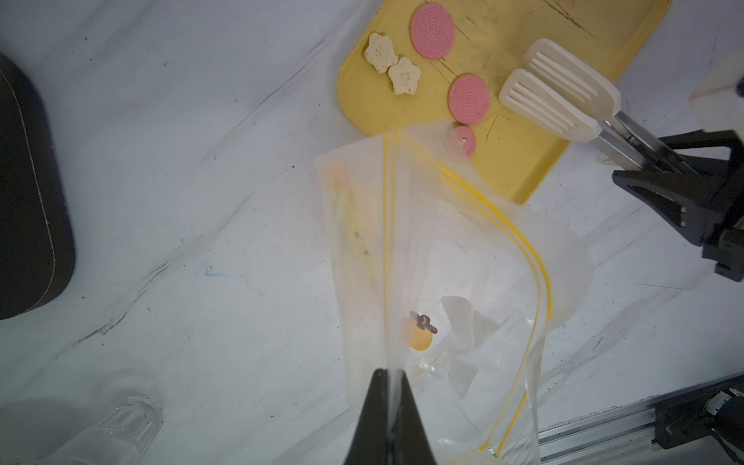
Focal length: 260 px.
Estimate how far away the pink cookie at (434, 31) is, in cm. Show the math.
True size ≈ 4.2 cm
Endpoints: (410, 31), (454, 31)
Size in the image = 454 - 410 = 44 px
Distance from the camera = focal length · true size / size in the image = 260 · 4.2 / 44 = 24.8 cm
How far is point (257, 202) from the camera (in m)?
0.247
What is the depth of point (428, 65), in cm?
24.6
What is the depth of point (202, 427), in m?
0.279
